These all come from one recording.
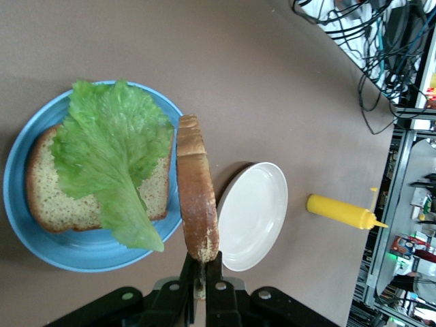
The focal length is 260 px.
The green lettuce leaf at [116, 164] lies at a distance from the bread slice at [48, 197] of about 2.6 inches.
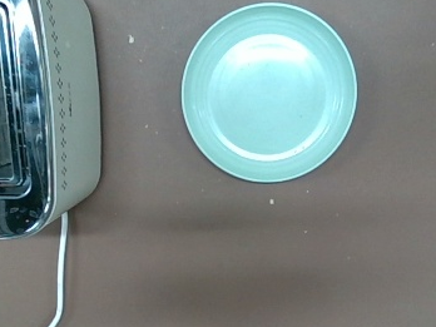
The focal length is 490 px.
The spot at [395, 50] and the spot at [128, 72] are 12.3 inches apart.
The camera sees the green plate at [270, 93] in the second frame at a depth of 22.8 inches.
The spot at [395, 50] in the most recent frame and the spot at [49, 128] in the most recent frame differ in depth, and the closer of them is the spot at [49, 128] in the most recent frame.
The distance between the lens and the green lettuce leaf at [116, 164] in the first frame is 9.6 inches.
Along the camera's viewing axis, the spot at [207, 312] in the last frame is 24.7 inches out.
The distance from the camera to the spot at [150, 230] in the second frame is 24.1 inches.
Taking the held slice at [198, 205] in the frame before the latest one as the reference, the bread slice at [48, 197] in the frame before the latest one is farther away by 4.3 inches.
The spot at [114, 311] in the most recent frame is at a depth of 24.8 inches.
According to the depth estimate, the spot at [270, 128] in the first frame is 20.0 inches from the camera.
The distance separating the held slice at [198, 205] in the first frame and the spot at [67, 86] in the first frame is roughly 8.1 inches.
